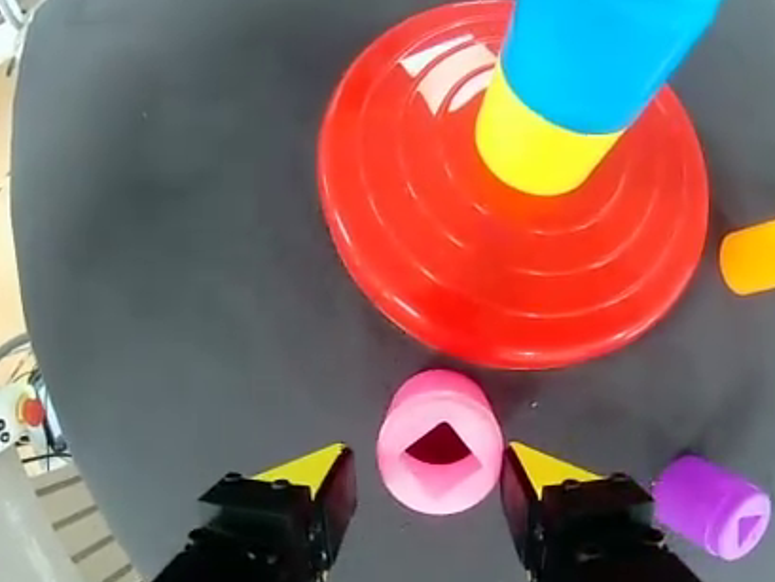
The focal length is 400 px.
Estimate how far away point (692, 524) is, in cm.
12.0
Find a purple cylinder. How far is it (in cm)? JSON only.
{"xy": [713, 507], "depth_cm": 11.2}
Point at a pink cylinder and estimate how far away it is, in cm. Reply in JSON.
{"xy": [451, 480], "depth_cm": 10.6}
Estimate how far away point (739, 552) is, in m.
0.098
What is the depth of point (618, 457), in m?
0.155
